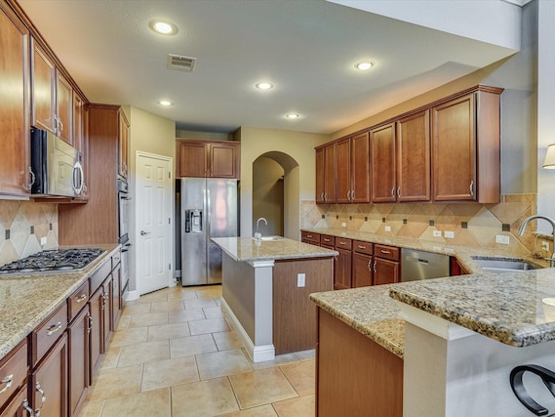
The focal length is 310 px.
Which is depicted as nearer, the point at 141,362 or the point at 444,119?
the point at 141,362

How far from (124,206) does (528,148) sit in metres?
4.30

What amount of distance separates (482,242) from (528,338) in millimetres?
3202

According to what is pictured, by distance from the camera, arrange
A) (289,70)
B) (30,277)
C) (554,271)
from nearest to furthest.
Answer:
(554,271) → (30,277) → (289,70)

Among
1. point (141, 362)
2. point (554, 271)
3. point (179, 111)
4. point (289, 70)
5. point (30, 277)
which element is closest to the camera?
point (554, 271)

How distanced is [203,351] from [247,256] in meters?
0.99

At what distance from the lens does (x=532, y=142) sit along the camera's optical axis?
2805mm

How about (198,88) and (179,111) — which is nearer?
(198,88)

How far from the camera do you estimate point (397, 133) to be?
391 cm

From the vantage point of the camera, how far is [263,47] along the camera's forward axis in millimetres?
2744

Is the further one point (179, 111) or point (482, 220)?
point (179, 111)

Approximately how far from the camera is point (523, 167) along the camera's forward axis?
113 inches

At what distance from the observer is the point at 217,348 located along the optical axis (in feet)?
9.38

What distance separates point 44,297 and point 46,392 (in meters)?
0.40

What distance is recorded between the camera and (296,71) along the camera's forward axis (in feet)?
10.7

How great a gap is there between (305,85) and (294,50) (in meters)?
0.85

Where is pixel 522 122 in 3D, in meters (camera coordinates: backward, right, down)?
(-2.88, 2.27, -0.79)

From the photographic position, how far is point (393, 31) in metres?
2.49

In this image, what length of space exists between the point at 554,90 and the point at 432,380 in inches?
123

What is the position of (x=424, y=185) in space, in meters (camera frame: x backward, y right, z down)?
(-3.54, 1.68, -0.27)

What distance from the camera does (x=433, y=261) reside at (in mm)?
3104

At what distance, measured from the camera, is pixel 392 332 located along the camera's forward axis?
104 centimetres

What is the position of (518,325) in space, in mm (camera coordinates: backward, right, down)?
(-563, 436, 212)
